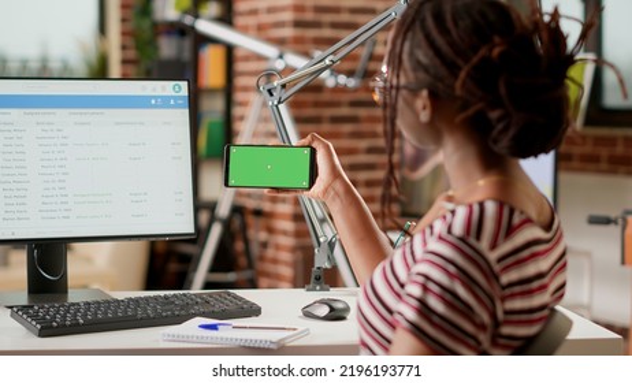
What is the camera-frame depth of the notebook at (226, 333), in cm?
293.2
